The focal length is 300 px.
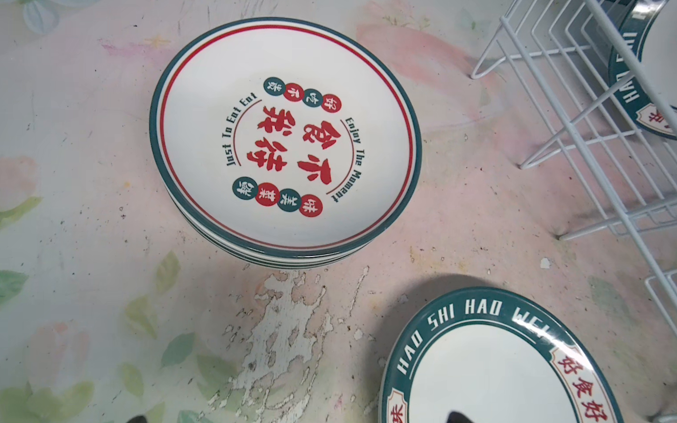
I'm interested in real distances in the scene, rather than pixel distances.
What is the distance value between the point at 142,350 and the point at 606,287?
403 millimetres

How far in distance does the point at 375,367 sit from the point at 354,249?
0.09 m

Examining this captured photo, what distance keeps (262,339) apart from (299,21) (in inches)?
9.75

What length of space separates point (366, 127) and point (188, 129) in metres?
0.14

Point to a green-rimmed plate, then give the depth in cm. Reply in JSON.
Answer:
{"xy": [498, 402], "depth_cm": 23.2}

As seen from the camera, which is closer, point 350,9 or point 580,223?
point 580,223

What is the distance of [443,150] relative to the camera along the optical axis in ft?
1.08

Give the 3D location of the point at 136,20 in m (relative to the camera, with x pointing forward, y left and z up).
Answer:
(0.295, 0.201, 0.175)

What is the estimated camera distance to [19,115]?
8.77 inches

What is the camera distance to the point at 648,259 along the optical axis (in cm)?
24.6

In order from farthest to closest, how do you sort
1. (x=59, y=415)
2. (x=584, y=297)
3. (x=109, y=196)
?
(x=584, y=297), (x=109, y=196), (x=59, y=415)

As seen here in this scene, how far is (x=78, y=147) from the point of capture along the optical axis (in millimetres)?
225

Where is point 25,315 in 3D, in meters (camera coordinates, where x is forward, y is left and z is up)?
(0.166, 0.213, -0.064)

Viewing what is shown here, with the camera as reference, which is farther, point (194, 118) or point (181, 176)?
point (194, 118)

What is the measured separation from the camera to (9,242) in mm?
182

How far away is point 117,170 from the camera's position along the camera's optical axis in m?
0.23

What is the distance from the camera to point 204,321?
19.8 centimetres

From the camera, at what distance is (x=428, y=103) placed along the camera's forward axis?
0.35m
